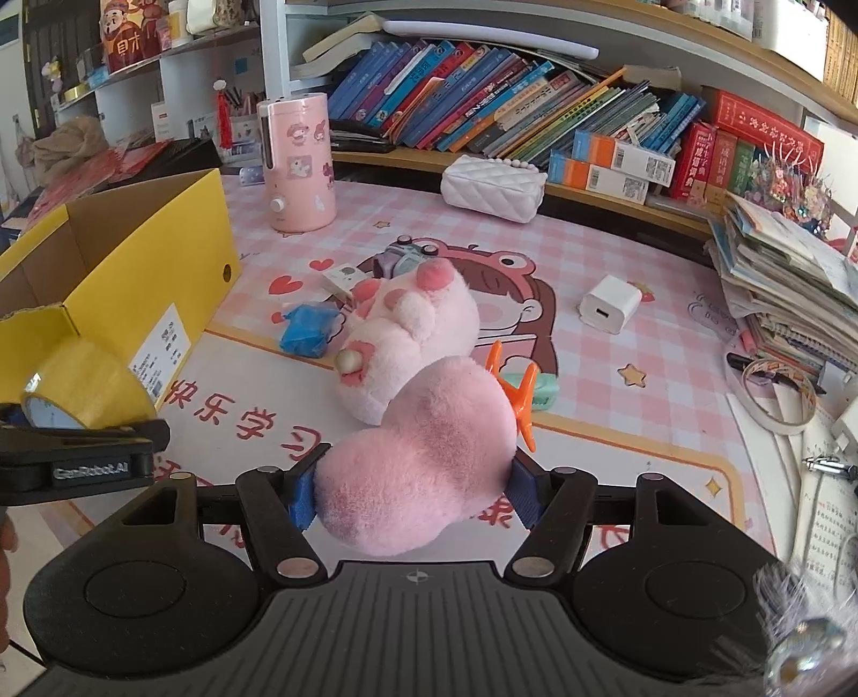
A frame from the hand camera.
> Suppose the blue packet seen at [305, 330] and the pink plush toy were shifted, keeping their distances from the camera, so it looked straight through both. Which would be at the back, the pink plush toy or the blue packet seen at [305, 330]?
The blue packet
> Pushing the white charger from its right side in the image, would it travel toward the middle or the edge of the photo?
The middle
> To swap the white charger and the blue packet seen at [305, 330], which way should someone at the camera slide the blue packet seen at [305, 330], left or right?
Right
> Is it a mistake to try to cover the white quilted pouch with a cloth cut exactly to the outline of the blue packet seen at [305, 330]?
Yes
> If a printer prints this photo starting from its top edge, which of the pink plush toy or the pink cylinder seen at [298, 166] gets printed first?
The pink cylinder
